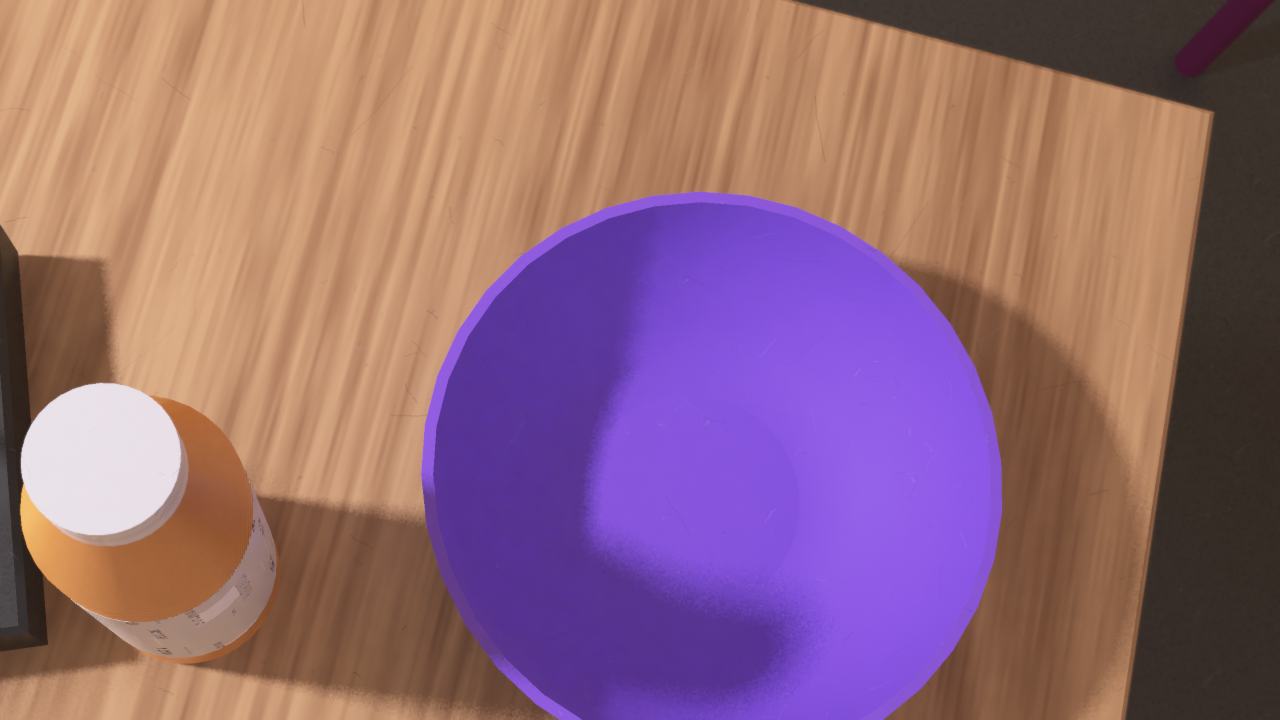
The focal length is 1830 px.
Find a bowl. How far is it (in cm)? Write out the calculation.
Position in the image: (711, 469)
Endpoints: (423, 456), (999, 456)
Apparent span = 999 − 423 = 576 px
Real span ≈ 15.1 cm
Depth = focal length × real span / apparent span = 1830 × 15.1 / 576 = 48.0 cm
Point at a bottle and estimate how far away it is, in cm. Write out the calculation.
Position in the image: (148, 522)
Endpoints: (82, 608), (220, 429)
Apparent span = √((220 − 82)² + (608 − 429)²) = 226 px
Real span ≈ 4.7 cm
Depth = focal length × real span / apparent span = 1830 × 4.7 / 226 = 38.1 cm
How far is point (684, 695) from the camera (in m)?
0.487
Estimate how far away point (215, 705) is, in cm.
48.8
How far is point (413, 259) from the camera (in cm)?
52.8
